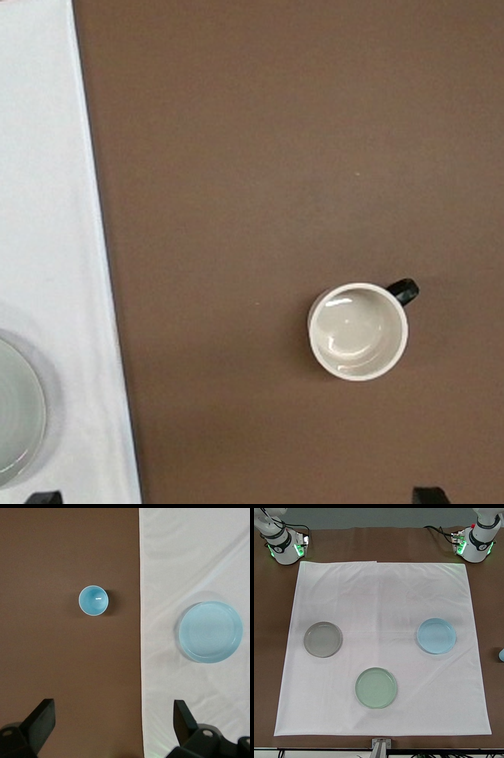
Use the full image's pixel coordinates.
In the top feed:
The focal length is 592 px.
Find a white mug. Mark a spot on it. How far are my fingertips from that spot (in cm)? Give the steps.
Where the fingertips would meet: at (239, 500), depth: about 16.4 cm
White mug: at (360, 331), depth: about 65.0 cm
Ahead = object depth - fingertip depth = 65.0 - 16.4 = 48.6 cm
Right of the fingertips: about 10.1 cm
Down from the fingertips: about -1.0 cm
Total distance = sqrt(ahead^2 + right^2 + down^2) = sqrt(48.6^2 + 10.1^2 + (-1.0)^2) = 49.6 cm
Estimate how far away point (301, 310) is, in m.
0.65
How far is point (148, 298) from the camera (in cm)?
64.7
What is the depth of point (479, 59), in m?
0.64
